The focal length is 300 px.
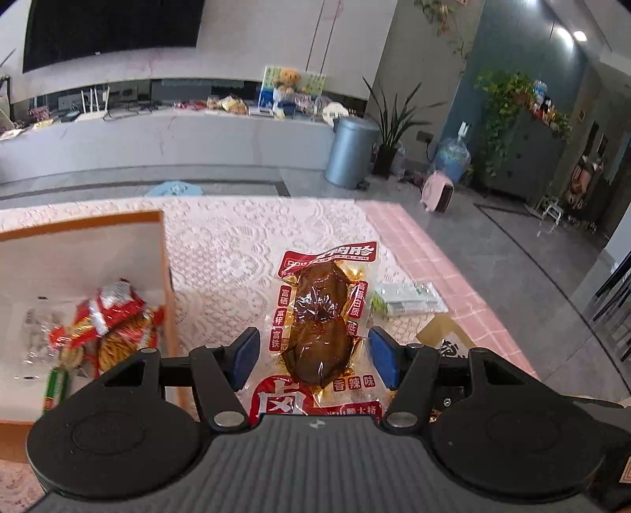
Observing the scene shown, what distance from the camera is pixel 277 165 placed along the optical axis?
1674 mm

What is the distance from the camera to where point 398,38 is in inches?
60.48

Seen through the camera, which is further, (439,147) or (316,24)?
(439,147)

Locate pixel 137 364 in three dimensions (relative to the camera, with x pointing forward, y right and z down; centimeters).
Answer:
(7.9, -5.8, 3.2)

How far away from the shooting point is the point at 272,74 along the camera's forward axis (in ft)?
4.90

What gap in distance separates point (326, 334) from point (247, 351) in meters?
0.05

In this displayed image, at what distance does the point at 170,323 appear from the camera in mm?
189

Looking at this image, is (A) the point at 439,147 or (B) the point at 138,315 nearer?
(B) the point at 138,315

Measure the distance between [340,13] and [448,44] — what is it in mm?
913

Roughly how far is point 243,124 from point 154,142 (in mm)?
503

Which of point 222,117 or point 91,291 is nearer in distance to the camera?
point 91,291

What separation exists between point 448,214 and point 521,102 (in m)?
1.42

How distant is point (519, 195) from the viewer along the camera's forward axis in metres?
2.53

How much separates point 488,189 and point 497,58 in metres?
1.24

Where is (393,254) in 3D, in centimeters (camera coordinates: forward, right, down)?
(50.3, 13.6, -1.7)

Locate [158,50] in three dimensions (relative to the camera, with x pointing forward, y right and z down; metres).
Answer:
(1.166, -0.897, -1.214)

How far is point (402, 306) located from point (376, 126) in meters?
1.42

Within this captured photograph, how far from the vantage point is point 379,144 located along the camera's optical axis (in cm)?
191.4

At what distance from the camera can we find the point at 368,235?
53.7cm

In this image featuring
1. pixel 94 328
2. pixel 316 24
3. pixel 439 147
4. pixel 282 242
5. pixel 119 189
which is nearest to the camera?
pixel 94 328

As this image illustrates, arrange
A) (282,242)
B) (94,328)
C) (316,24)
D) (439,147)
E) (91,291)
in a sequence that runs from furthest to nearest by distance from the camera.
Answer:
(439,147)
(316,24)
(282,242)
(91,291)
(94,328)

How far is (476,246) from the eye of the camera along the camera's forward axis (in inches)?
60.93

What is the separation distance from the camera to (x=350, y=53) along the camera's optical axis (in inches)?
60.35
